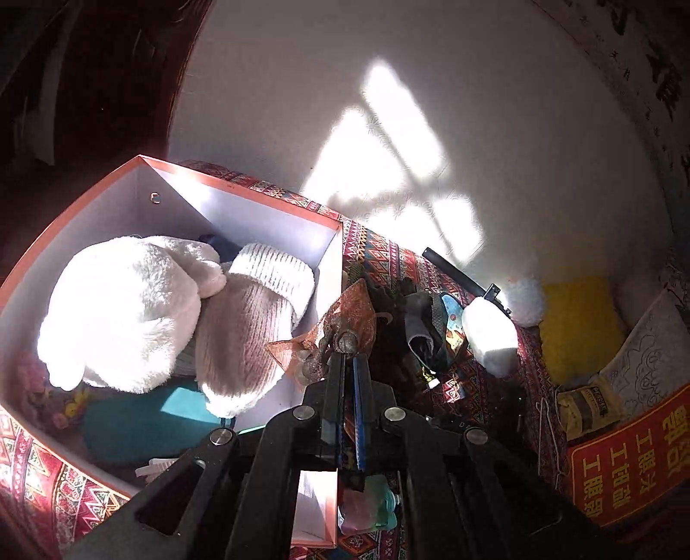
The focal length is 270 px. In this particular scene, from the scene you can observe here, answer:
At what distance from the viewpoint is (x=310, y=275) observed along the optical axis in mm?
344

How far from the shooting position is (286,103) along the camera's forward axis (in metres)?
0.54

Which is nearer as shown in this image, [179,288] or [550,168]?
[179,288]

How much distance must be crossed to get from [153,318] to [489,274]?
903 mm

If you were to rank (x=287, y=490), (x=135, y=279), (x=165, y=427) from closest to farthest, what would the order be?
(x=287, y=490) < (x=135, y=279) < (x=165, y=427)

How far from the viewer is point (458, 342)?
46.1 cm

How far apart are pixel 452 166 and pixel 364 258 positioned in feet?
1.17

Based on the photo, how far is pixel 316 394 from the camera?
9.7 centimetres

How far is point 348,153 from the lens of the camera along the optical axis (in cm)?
61.8

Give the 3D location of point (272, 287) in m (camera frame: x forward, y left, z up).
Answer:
(0.287, 0.081, 0.003)

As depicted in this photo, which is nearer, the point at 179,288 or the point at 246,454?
the point at 246,454

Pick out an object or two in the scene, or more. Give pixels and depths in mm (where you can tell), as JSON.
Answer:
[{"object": "white block", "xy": [492, 340], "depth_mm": 420}, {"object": "black rod", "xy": [457, 276], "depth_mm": 692}, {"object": "white plush toy", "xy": [121, 310], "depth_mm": 124}, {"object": "beige knitted mitten", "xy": [250, 328], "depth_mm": 226}, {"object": "orange box", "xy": [242, 190], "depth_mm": 296}, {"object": "yellow cushion", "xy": [578, 328]}]

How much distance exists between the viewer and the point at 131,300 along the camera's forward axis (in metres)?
0.13

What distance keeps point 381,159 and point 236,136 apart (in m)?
0.41

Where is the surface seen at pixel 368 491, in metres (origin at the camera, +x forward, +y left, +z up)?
(0.235, -0.026, -0.225)

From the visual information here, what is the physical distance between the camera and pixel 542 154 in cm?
51.2

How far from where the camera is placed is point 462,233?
28.47 inches

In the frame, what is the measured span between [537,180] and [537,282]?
0.35m
